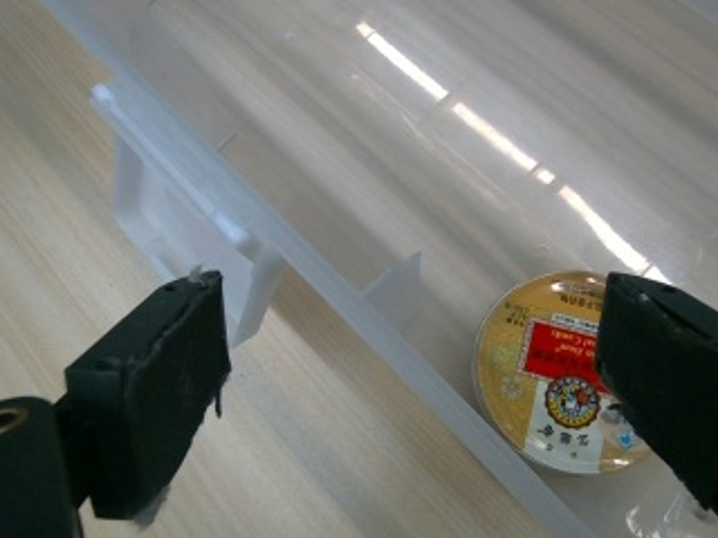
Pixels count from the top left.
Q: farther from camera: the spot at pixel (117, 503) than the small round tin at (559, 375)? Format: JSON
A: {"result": false}
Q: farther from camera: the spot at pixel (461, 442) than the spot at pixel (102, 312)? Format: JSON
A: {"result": false}
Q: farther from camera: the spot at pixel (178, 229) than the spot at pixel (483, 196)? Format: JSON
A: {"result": false}
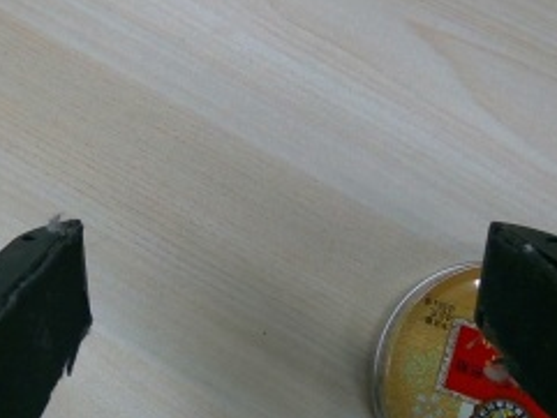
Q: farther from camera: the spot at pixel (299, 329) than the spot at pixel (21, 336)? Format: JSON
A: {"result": true}
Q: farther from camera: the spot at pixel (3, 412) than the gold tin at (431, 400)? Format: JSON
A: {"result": false}
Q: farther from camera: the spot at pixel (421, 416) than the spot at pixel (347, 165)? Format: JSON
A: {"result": false}
